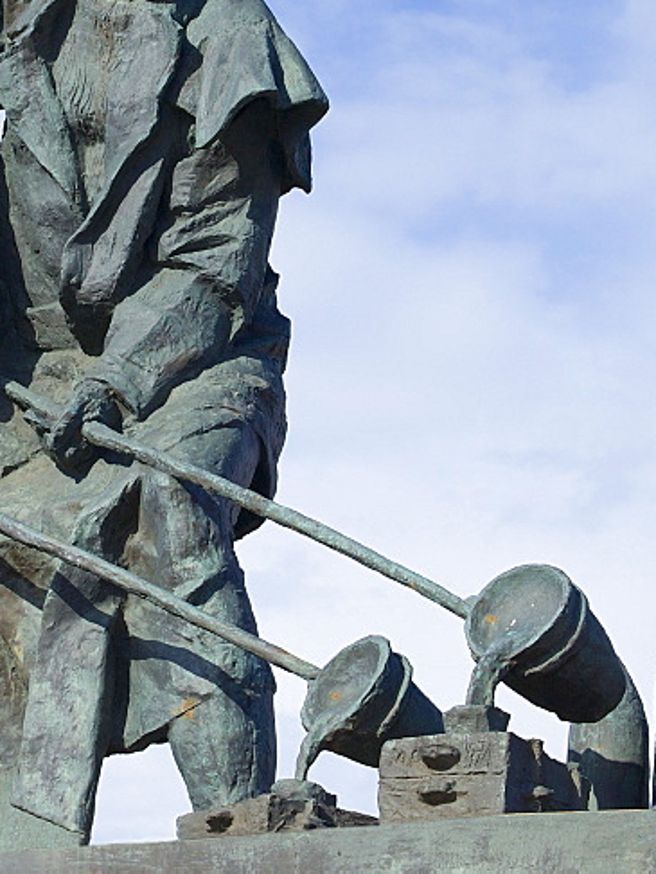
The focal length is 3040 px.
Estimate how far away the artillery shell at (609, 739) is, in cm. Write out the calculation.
Edges: (630, 677), (632, 809)
Real size ~ 35.2 cm
Apparent size = sqrt((632 - 630)**2 + (809 - 677)**2) = 132 px
Depth = focal length * real size / apparent size = 3040 * 35.2 / 132 = 810.7 cm
